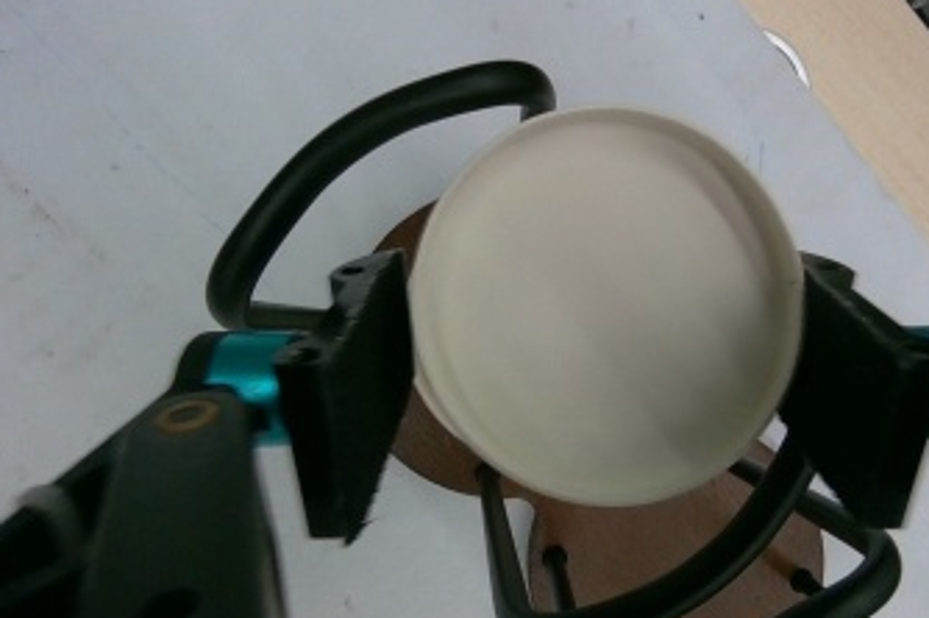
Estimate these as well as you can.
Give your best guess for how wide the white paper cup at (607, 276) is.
Maybe 6.0 centimeters.
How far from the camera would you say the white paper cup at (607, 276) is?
I'd say 9.5 centimeters.
